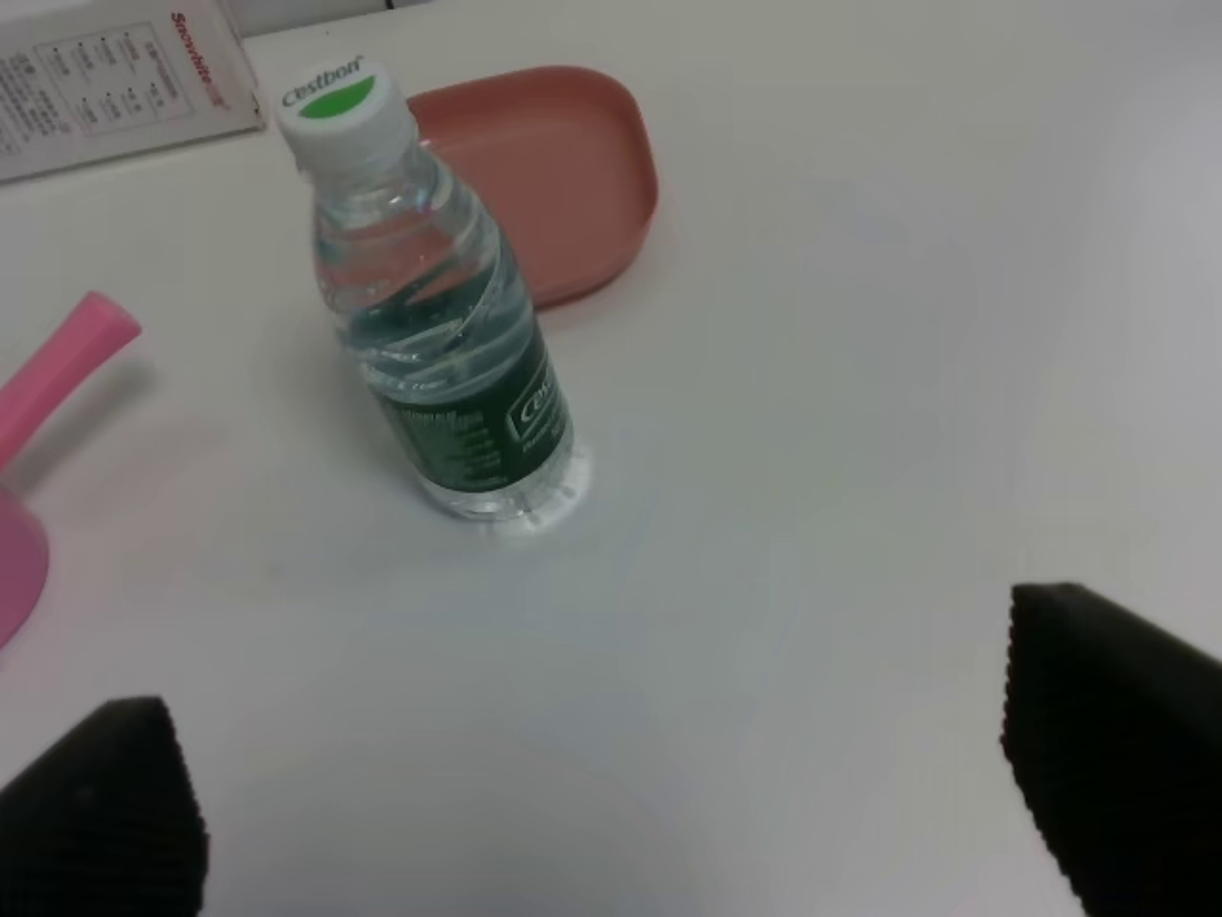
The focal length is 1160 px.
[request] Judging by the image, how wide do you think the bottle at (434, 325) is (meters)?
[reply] 0.052 m
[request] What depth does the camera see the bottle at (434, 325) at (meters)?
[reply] 0.302 m
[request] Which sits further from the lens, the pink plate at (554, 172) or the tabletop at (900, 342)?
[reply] the pink plate
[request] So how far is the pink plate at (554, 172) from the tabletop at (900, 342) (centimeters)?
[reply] 16.7 cm
